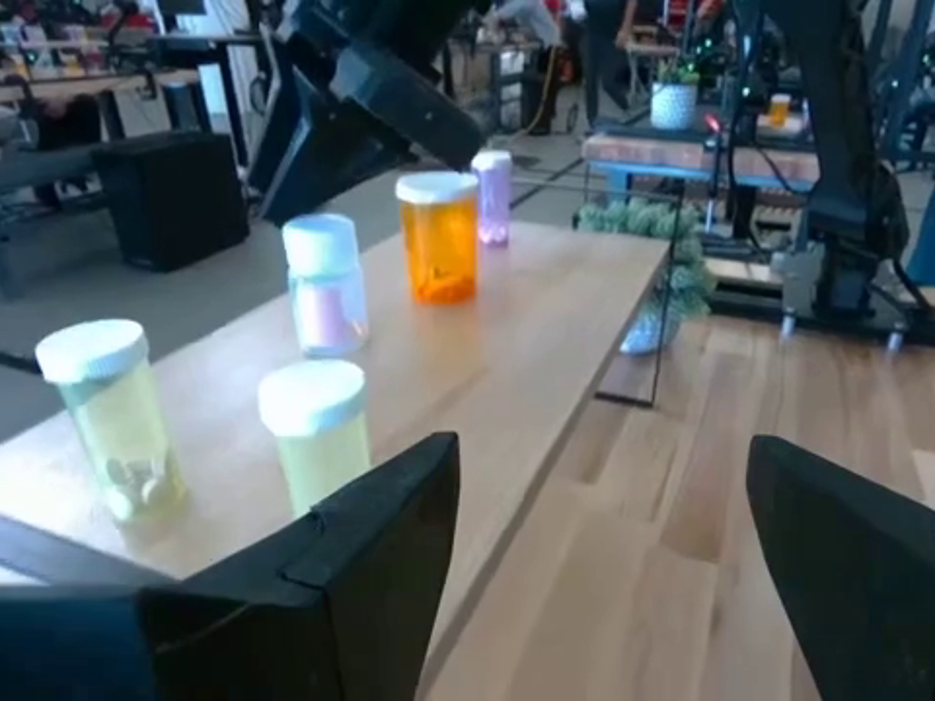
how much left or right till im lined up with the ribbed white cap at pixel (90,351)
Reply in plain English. Compared with the fingertips, the ribbed white cap at pixel (90,351) sits off to the side by 0.147 meters to the left.
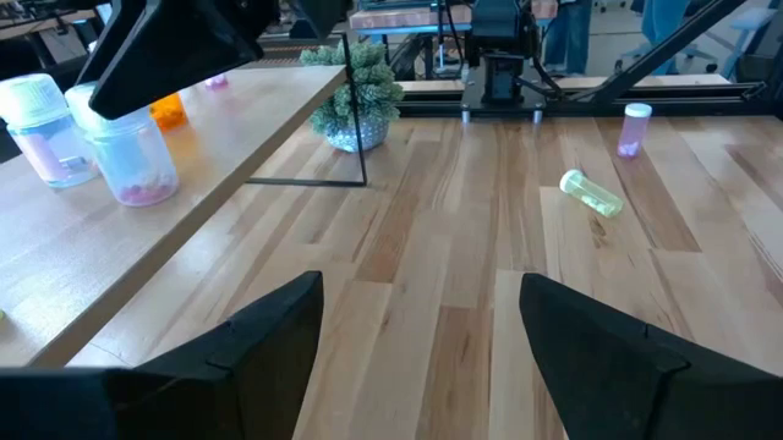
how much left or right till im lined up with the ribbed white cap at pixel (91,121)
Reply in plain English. Compared with the fingertips, the ribbed white cap at pixel (91,121) sits off to the side by 0.165 meters to the left.
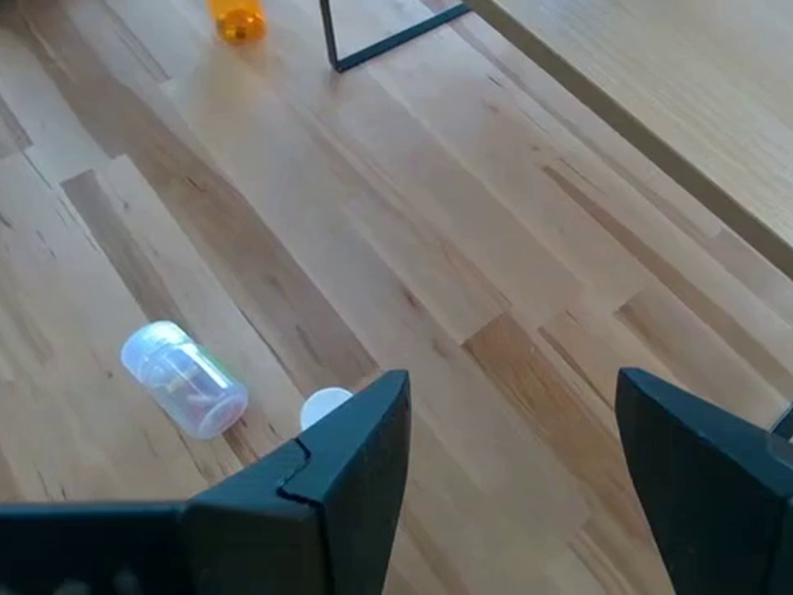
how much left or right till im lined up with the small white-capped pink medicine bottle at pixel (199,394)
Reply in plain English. Compared with the fingertips, the small white-capped pink medicine bottle at pixel (199,394) sits off to the side by 0.147 meters to the left.
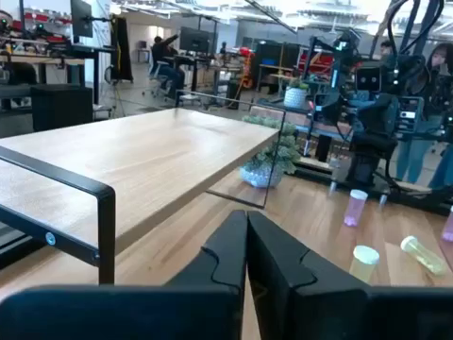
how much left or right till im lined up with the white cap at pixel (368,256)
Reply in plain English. Compared with the fingertips, the white cap at pixel (368,256) sits off to the side by 0.153 meters to the right.
